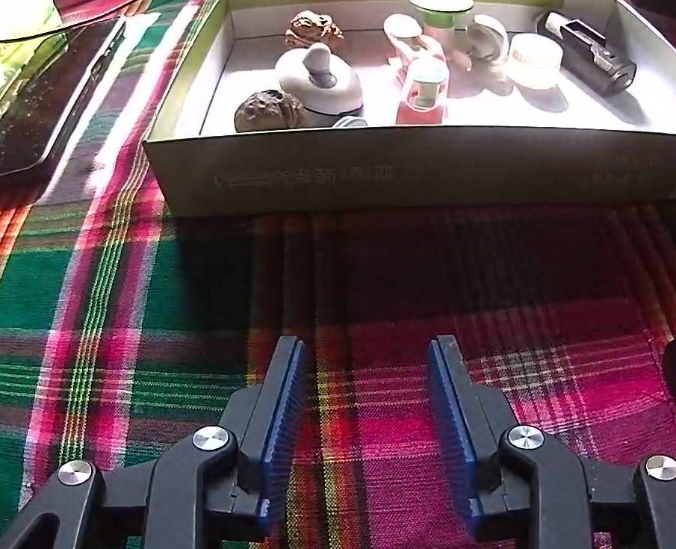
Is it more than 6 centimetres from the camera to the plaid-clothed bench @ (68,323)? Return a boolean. true
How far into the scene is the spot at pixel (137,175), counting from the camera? Close to 18.3 centimetres.
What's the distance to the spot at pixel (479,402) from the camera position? That's 9.0 centimetres.
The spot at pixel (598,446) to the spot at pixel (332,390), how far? Roughly 7.9 centimetres.
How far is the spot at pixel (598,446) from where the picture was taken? It's about 10.9 centimetres away.
